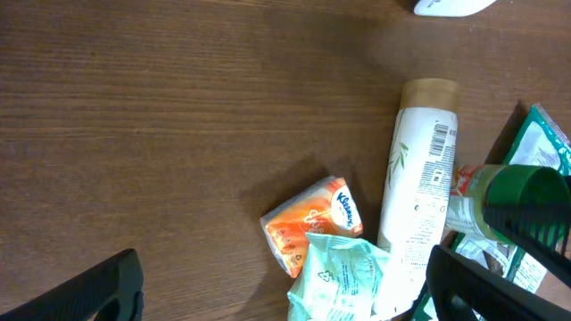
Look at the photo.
Query: The green-lidded jar's position minus the fingertip position, in camera axes x right, y down, z forward, units of m: what is it?
Result: [0.178, -0.015, 0.126]
Query: Where would the packet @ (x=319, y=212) be in the camera's coordinate system (x right, y down, z forward)? Give x, y, z in m.
Result: [0.026, 0.040, 0.226]
